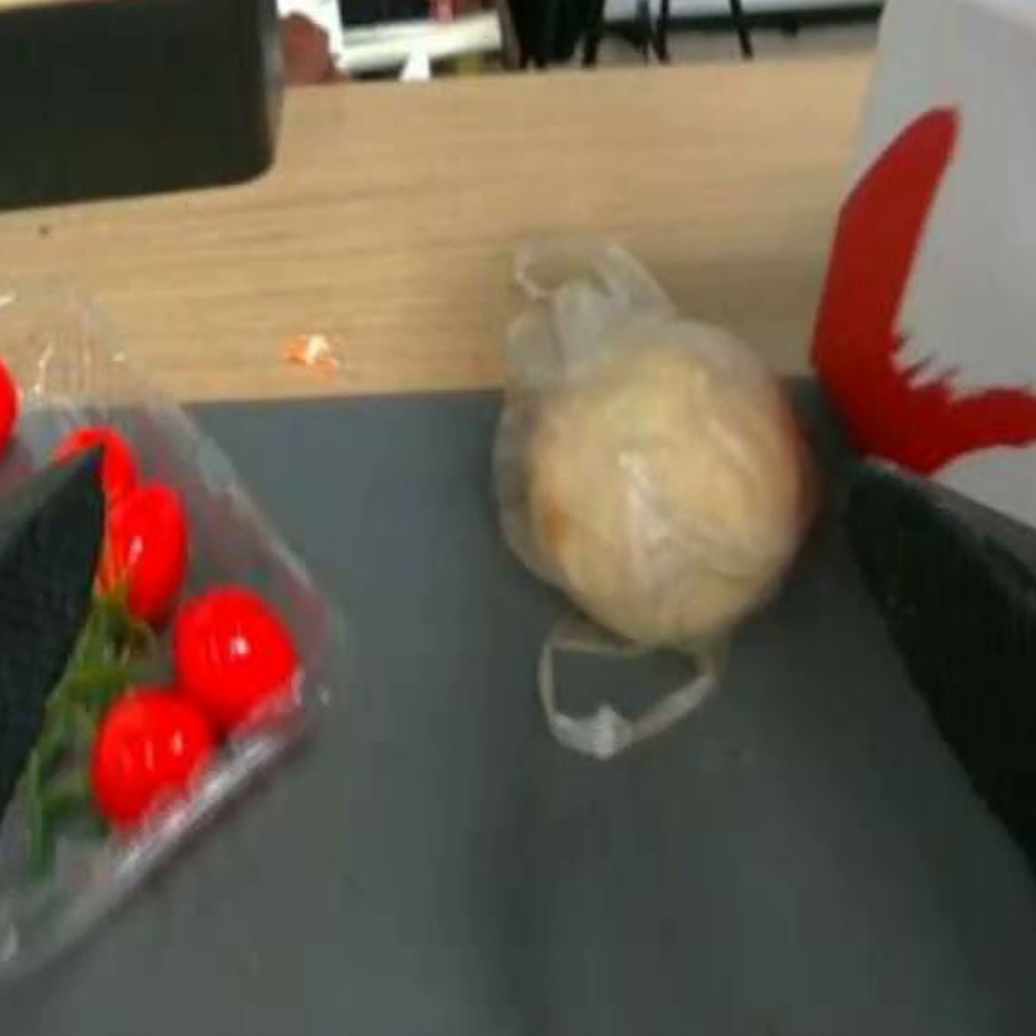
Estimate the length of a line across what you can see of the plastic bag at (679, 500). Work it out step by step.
Physical span ≈ 8.8 cm
Opposite edges: (496, 500), (811, 500)
Span in the image = 811 - 496 = 315 px
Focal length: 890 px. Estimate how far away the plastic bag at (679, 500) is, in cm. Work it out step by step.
Depth = focal length * physical span / span in the image = 890 * 8.8 / 315 = 24.9 cm
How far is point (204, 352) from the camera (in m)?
0.37
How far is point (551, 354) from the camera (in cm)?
25.9
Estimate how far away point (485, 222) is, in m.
0.42
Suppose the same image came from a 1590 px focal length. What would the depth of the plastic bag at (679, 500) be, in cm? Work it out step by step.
Depth = focal length * physical span / span in the image = 1590 * 8.8 / 315 = 44.4 cm
